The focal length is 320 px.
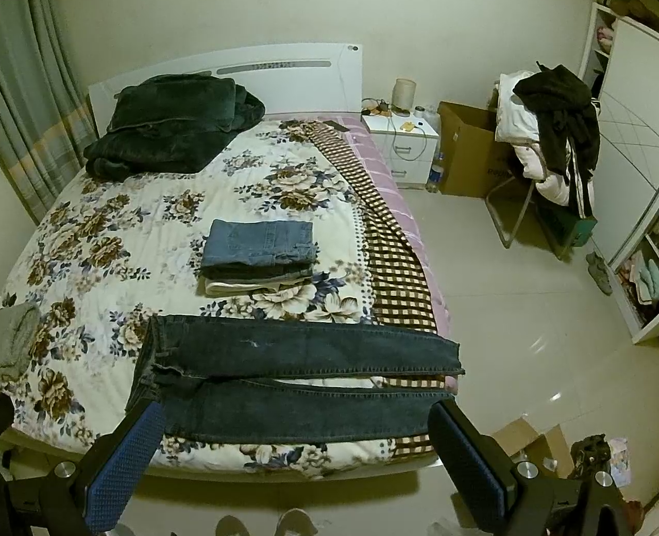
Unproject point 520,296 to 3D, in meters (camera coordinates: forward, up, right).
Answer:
(1.619, -0.125, 1.129)

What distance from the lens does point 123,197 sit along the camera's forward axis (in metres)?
1.171

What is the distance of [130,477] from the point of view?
0.065 m

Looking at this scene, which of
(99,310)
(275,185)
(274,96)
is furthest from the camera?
(274,96)

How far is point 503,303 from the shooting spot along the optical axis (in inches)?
61.91

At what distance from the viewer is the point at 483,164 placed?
192.4 centimetres

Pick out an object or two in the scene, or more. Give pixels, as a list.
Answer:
- jeans (298, 372)

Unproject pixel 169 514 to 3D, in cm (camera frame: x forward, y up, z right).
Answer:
(80.6, -91.8, -58.7)

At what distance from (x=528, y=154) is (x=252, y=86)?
1633 millimetres

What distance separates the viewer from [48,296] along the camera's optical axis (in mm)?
799

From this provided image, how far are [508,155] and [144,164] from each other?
7.117 feet

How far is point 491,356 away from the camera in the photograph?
1362 millimetres

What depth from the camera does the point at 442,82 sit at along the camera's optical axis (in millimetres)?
1843

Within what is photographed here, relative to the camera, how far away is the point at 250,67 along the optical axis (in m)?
1.585

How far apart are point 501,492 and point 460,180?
2.284 meters

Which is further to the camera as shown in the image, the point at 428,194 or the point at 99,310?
the point at 428,194

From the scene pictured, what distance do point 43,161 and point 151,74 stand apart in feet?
2.721

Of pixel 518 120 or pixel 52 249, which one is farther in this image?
pixel 518 120
